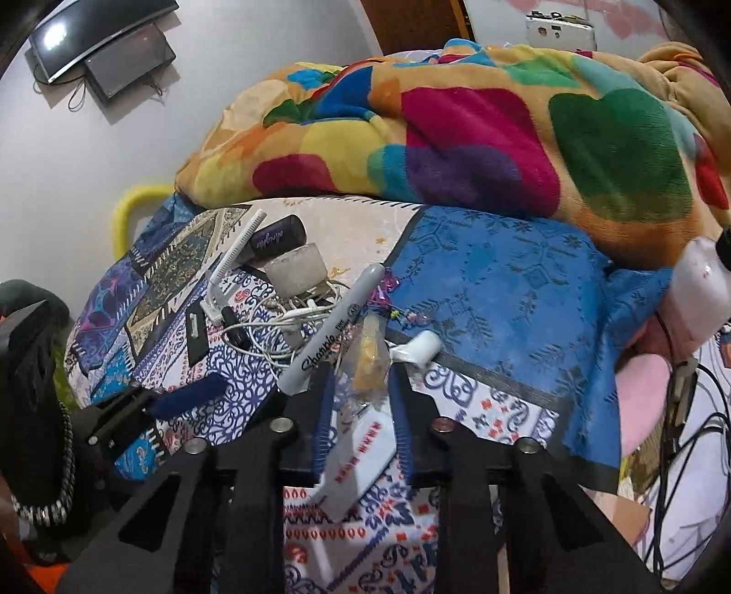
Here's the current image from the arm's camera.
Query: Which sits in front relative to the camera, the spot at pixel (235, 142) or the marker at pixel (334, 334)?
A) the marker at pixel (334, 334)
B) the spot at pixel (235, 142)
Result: A
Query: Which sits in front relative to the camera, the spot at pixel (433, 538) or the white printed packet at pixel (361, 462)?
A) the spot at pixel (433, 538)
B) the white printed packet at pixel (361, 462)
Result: A
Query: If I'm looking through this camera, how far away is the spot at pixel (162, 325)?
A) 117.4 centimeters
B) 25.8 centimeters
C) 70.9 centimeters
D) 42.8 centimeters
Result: B
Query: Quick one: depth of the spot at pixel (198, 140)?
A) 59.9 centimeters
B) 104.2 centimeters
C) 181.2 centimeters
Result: B
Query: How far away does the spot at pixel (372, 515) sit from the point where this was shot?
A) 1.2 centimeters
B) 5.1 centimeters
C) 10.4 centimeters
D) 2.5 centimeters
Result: C
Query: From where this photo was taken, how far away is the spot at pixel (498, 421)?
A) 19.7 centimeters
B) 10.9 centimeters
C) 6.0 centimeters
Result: B
